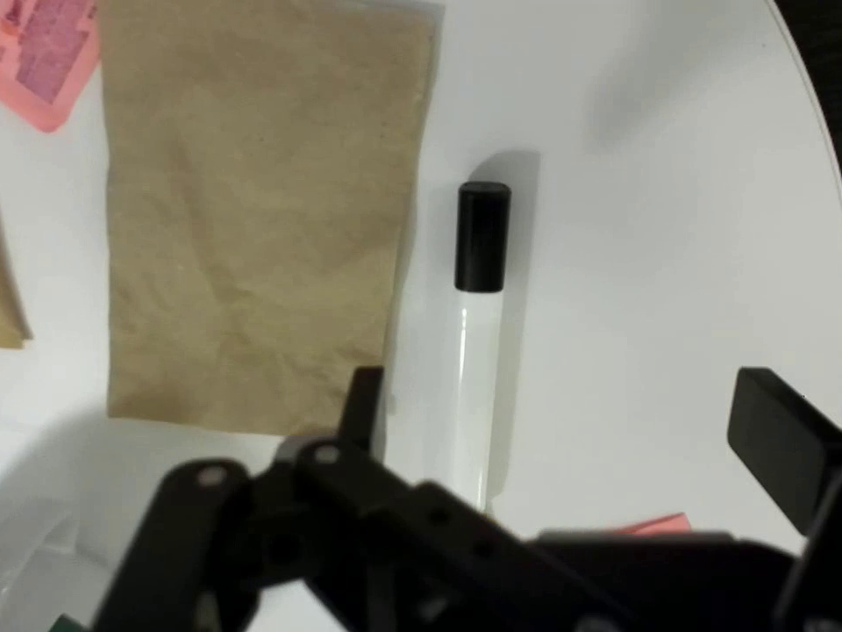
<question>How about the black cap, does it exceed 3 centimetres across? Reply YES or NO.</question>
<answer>NO.</answer>
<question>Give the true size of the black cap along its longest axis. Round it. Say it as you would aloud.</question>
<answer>Four centimetres.</answer>
